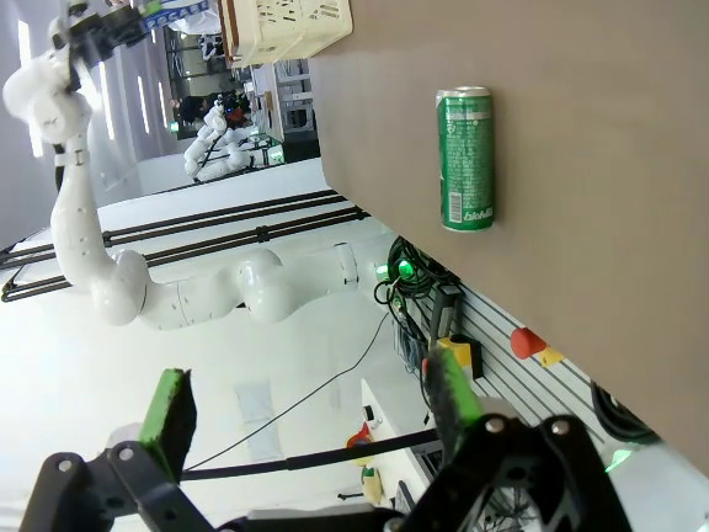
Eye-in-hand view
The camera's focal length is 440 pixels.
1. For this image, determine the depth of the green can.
0.394 m
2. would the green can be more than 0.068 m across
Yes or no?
no
